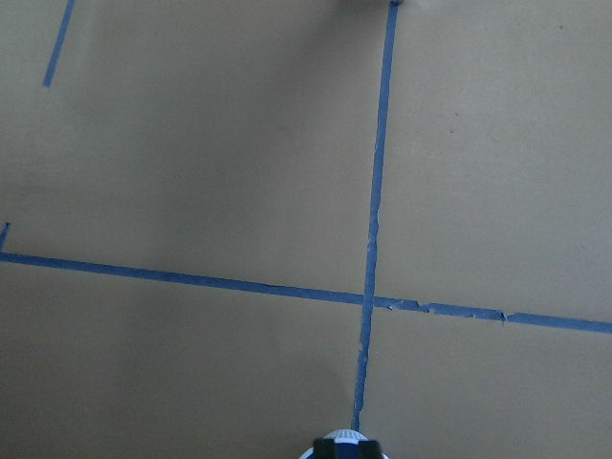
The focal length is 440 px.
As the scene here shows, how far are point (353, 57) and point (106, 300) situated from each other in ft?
1.197

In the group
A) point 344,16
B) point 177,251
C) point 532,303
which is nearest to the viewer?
point 532,303

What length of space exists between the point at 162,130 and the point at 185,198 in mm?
85

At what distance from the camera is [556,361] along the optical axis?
39.8 cm

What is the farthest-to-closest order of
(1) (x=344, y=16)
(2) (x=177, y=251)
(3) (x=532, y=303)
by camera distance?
(1) (x=344, y=16) > (2) (x=177, y=251) > (3) (x=532, y=303)

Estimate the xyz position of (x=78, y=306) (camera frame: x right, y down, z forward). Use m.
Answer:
(-0.229, 0.079, 0.443)

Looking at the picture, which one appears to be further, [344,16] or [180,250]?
[344,16]

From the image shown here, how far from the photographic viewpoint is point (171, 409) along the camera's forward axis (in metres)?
0.413

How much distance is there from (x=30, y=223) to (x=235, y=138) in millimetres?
236

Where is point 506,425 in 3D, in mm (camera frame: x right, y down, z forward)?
(176, 174, 389)

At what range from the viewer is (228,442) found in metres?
0.403

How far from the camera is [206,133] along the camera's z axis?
479mm

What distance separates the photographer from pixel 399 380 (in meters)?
0.405

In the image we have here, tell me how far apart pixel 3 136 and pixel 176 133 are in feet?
0.661

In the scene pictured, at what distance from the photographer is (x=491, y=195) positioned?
43.9 centimetres

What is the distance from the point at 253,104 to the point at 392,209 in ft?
0.621

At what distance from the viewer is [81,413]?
16.45 inches

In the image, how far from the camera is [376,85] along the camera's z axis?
477mm

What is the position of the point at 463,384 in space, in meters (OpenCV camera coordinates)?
(0.141, 0.142, 0.400)

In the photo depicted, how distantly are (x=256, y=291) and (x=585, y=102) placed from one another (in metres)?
0.388

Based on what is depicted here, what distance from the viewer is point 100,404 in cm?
41.9

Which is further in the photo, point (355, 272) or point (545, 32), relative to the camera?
point (545, 32)

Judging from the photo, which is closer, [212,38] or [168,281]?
[168,281]
